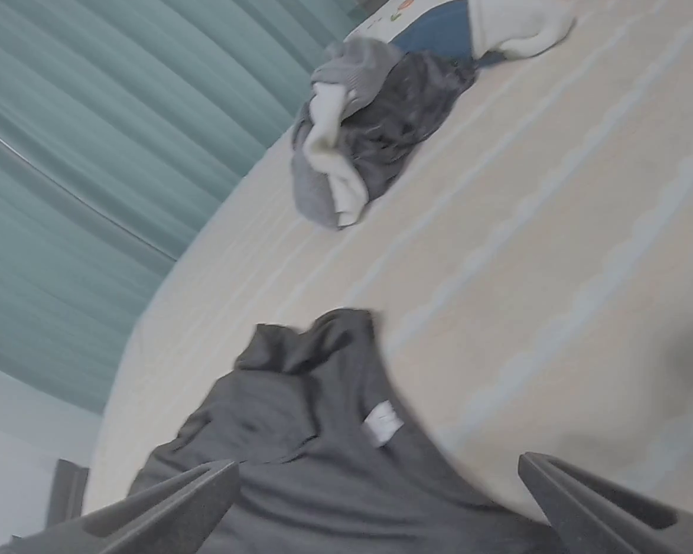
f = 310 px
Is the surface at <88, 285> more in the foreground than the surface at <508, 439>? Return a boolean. false
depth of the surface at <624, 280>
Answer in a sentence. The camera is 0.122 m from the surface at <624, 280>.
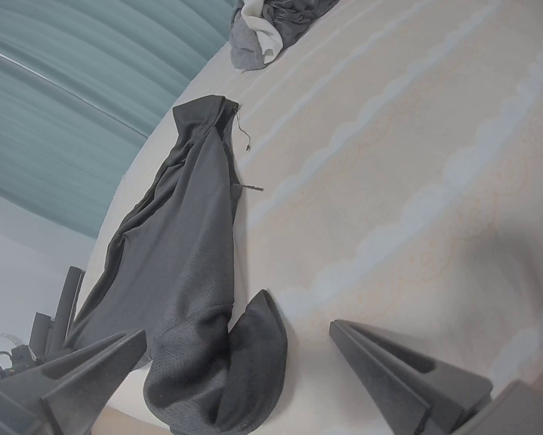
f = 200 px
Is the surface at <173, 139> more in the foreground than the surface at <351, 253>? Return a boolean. false
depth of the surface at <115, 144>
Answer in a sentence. The camera is 1.365 m from the surface at <115, 144>.
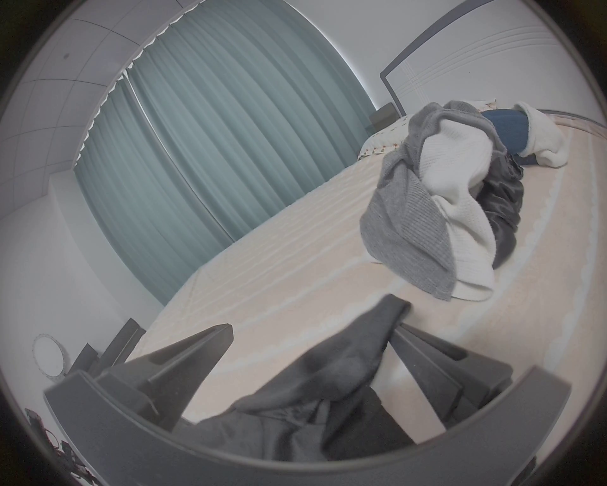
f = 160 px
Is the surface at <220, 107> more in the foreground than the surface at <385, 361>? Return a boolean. false
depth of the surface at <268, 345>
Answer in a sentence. The camera is 0.189 m from the surface at <268, 345>.
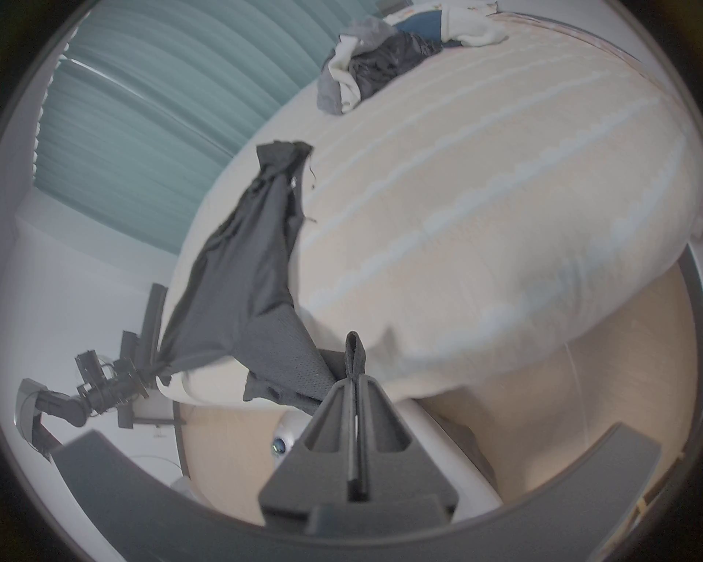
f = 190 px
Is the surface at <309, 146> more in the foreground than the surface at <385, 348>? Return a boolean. false
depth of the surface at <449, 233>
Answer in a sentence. The camera is 0.121 m from the surface at <449, 233>.
